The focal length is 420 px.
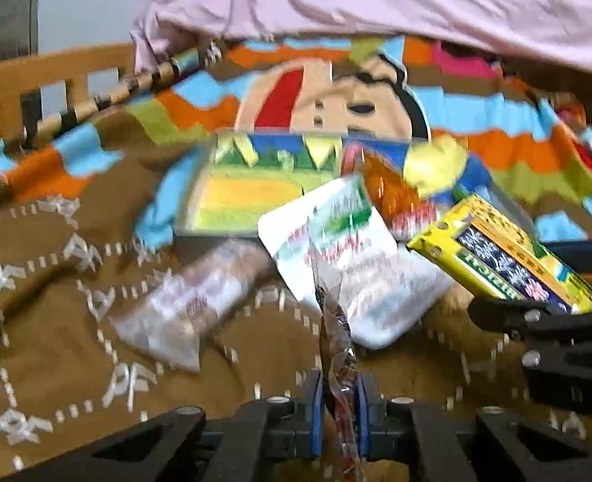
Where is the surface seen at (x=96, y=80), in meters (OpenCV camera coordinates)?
(-0.427, -0.344, 0.756)

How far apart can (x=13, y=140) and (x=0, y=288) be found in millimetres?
325

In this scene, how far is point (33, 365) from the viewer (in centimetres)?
20.7

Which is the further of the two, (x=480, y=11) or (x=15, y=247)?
(x=480, y=11)

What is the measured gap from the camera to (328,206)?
333 mm

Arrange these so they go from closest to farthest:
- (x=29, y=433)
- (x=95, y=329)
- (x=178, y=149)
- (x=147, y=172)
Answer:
(x=29, y=433) → (x=95, y=329) → (x=147, y=172) → (x=178, y=149)

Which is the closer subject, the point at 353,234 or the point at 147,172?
the point at 353,234

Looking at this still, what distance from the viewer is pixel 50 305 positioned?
24.1 centimetres

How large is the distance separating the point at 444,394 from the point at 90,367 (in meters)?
0.215

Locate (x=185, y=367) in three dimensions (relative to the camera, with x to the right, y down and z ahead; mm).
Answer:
(-62, 68, 213)

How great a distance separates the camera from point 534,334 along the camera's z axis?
0.135 metres

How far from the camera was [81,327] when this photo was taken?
9.27 inches

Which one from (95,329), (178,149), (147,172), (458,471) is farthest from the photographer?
(178,149)

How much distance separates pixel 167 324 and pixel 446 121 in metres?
0.562

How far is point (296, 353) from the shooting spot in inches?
9.53

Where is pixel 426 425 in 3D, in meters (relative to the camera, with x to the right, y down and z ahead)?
(0.029, 0.042, 0.084)

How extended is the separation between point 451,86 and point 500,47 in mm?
182

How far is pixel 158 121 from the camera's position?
525 mm

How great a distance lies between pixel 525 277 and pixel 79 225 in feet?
1.018

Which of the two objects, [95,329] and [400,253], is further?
[400,253]

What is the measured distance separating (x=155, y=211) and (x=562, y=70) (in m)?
0.978

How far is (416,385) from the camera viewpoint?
0.234 meters

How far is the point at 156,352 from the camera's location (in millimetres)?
213
